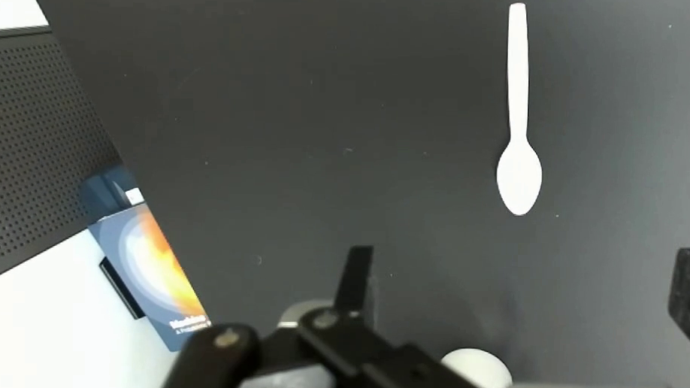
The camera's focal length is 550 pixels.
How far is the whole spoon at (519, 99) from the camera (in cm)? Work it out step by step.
Real size ≈ 15.1 cm
Opposite edges: (519, 3), (519, 215)
Size in pixels = 215 − 3 = 212 px
Distance = focal length × real size / size in pixels = 550 × 15.1 / 212 = 39.2 cm
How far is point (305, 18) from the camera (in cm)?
40.2
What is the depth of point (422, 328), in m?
0.48
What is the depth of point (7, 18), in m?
0.83
